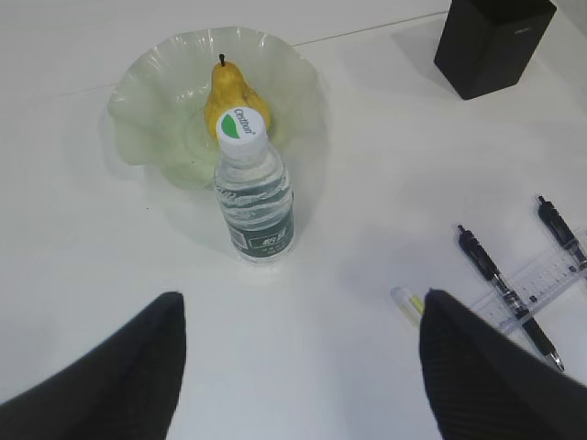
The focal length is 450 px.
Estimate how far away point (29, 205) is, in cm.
47.0
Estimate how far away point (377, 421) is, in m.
0.357
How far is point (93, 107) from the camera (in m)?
0.537
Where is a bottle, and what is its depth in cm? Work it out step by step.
Location: (251, 178)
Edges: (216, 197), (287, 172)
Size in pixels = sqrt((287 - 216)^2 + (197 - 172)^2) = 75 px
True size: about 5.6 cm
Distance from the camera = focal length * true size / size in pixels = 450 * 5.6 / 75 = 33.6 cm
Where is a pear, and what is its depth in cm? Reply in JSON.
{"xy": [231, 92], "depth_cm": 44.2}
